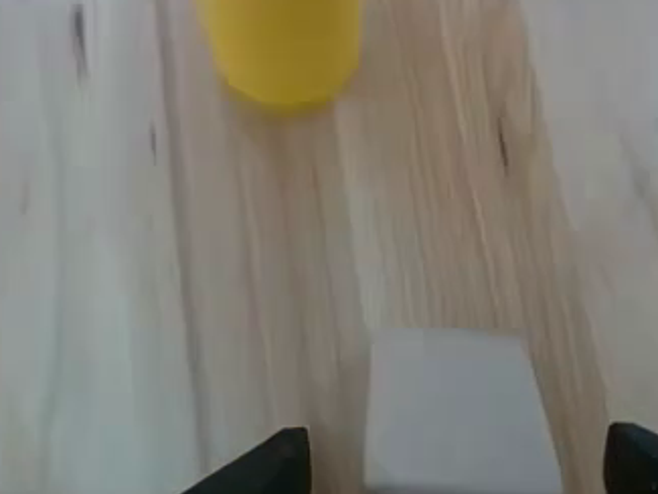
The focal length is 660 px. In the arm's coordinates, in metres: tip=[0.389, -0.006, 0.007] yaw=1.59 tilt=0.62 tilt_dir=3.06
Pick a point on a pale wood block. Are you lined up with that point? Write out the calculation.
Pale wood block: pixel (440, 486)
Spot straight below the gripper: (452, 460)
Offset right in the image ≈ -0.002 m
Offset up in the image ≈ -0.005 m
Image right, in the arm's axes = (cos(yaw), sin(yaw)) = (cos(1.59), sin(1.59)) = (-0.019, 1.000)
Image up, in the arm's axes = (-sin(yaw), cos(yaw)) = (-1.000, -0.019)
Move = offset right × image right + offset up × image up = -0.002 × (-0.019, 1.000) + (-0.005) × (-1.000, -0.019) = (0.005, -0.002) m
Target = tip + move = (0.389, -0.006) + (0.005, -0.002) = (0.394, -0.008) m
Distance to move = √(0.005² + (-0.002)²) = 0.005 m
Lined up (within 0.02 m)? 0.005 < 0.02, so yes
